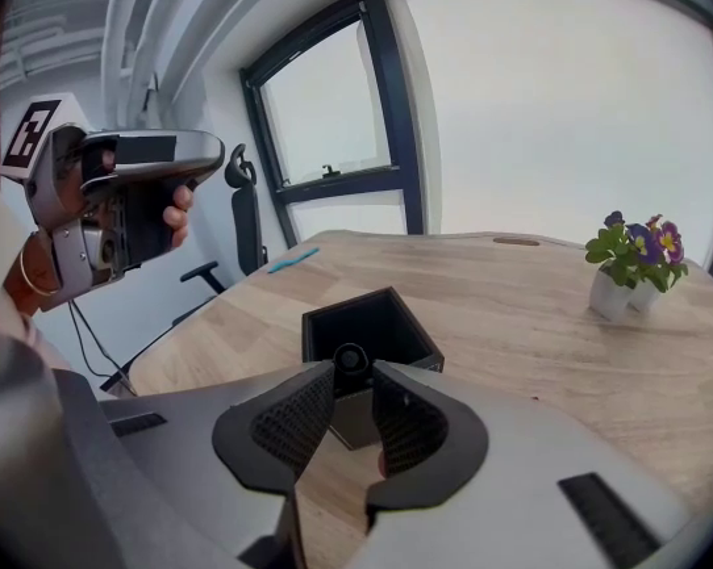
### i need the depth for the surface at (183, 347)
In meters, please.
It's about 0.333 m away.

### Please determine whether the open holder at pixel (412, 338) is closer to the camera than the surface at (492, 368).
Yes.

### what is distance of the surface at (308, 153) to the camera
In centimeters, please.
Roughly 97.1 cm from the viewpoint.

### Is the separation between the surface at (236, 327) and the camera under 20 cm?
No.

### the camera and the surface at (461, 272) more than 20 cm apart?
Yes.

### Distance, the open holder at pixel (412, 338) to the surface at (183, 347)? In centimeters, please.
About 45.7 cm.

